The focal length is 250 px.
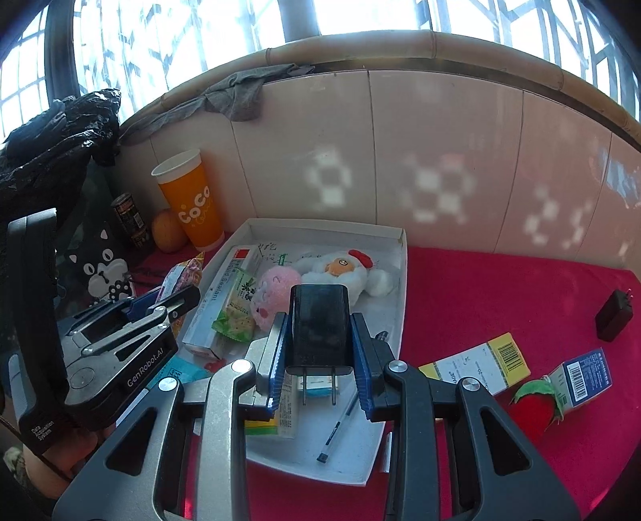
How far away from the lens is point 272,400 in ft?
0.223

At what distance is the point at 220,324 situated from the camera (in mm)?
246

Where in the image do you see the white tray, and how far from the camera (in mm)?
(402, 281), 270 mm

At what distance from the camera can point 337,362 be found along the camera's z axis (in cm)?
9.7

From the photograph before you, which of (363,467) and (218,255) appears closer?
(363,467)

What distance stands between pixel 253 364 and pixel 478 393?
0.250ft

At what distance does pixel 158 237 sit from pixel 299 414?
384mm

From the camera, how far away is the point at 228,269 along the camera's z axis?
322 millimetres

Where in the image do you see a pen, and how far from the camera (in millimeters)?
[339,425], 187 millimeters

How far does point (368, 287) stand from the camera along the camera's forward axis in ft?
0.936

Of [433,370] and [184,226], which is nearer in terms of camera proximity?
[433,370]

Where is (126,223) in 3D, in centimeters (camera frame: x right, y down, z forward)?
(-38.8, -7.9, 38.9)

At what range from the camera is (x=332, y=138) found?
289 millimetres

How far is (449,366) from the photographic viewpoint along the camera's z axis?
0.191 m

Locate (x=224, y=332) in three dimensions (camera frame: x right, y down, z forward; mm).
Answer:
(-100, 76, 246)

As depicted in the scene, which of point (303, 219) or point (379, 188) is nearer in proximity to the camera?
point (379, 188)

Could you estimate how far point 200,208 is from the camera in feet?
1.167

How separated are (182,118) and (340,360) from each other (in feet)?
1.333

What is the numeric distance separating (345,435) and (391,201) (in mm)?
290
